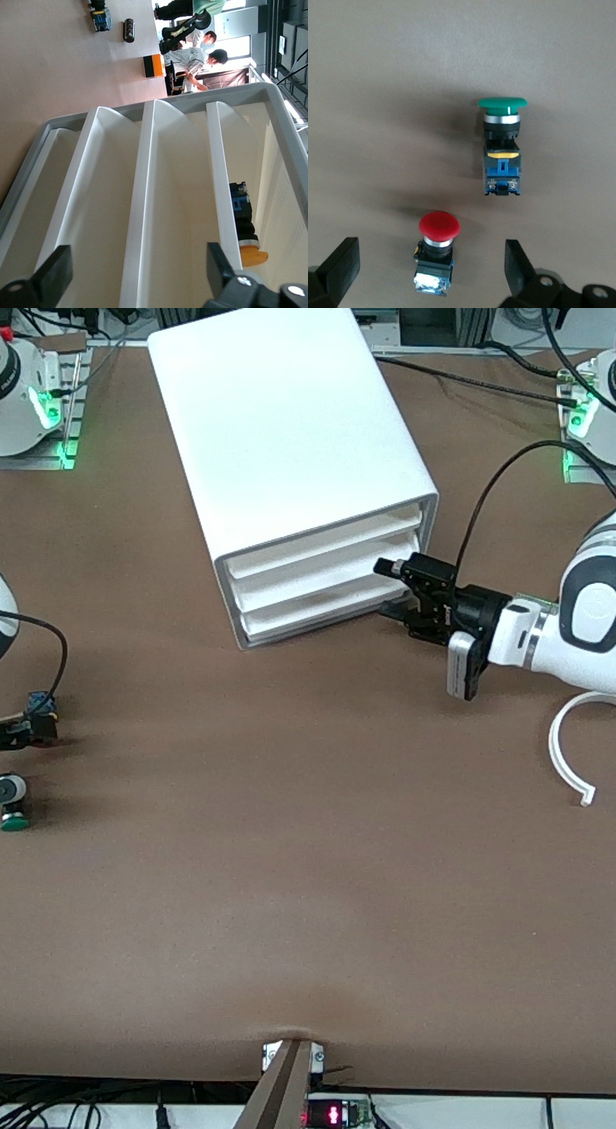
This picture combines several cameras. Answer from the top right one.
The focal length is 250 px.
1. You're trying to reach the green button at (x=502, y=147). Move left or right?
Right.
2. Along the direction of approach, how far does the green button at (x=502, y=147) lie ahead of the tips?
39 millimeters.
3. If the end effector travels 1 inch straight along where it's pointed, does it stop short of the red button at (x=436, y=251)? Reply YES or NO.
YES.
